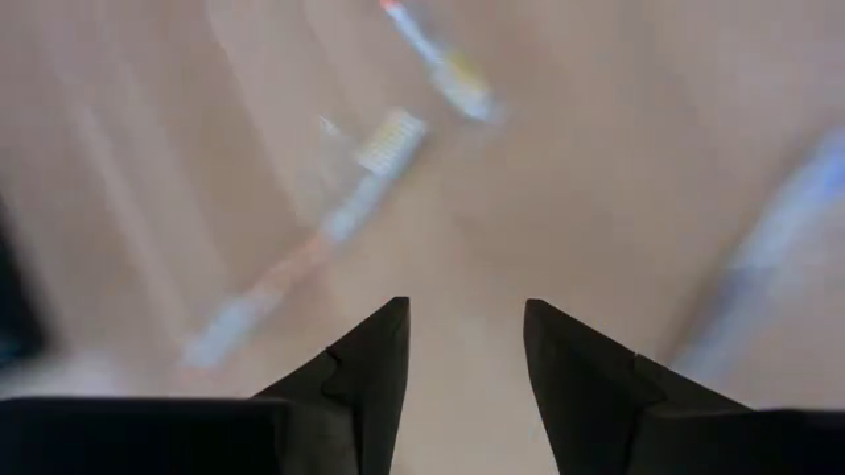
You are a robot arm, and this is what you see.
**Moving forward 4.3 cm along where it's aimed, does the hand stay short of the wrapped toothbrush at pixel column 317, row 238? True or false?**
True.

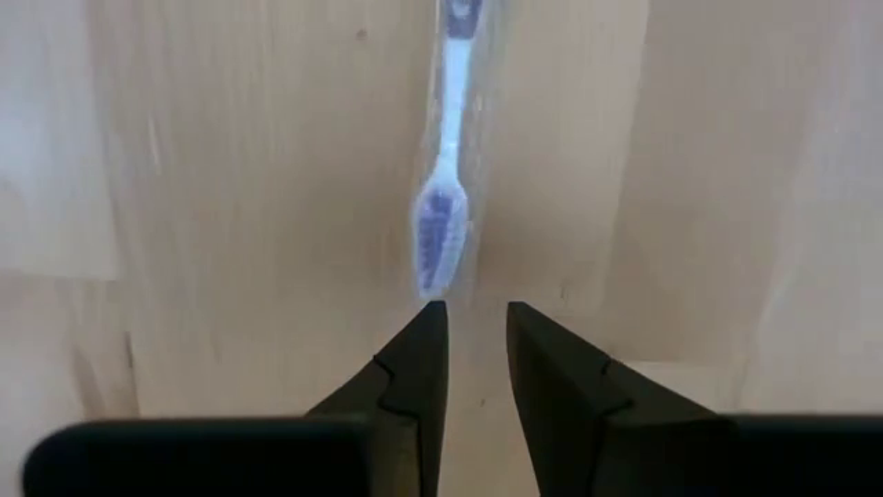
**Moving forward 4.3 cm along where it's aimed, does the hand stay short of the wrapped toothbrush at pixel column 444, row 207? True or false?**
False.

